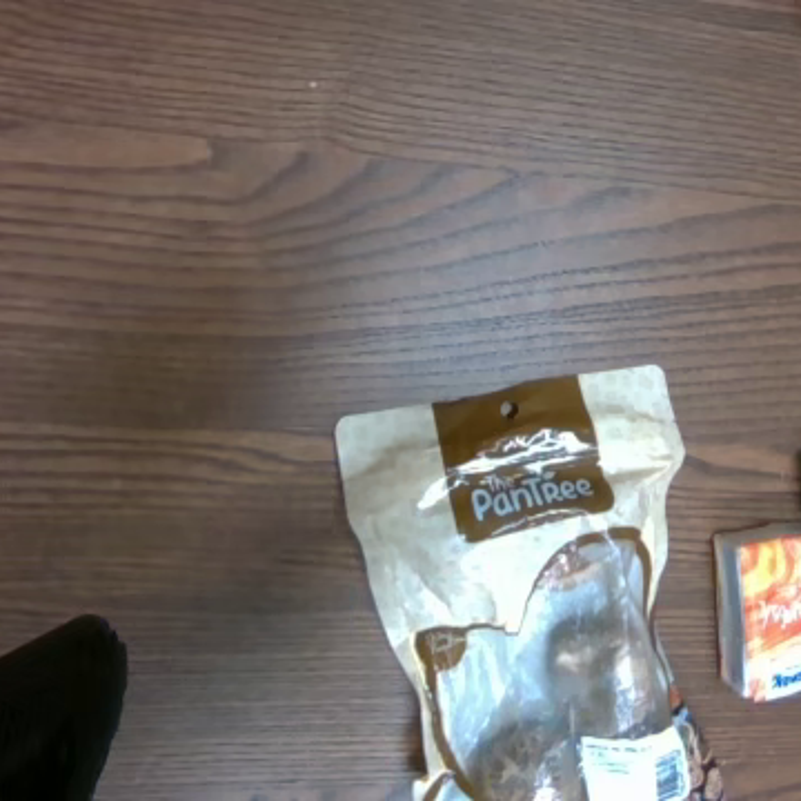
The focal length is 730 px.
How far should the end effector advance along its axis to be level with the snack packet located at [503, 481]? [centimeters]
~19.2 centimeters
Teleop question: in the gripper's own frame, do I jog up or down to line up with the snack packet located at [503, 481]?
down
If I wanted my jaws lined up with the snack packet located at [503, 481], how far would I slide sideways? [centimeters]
right: 0.5 centimeters
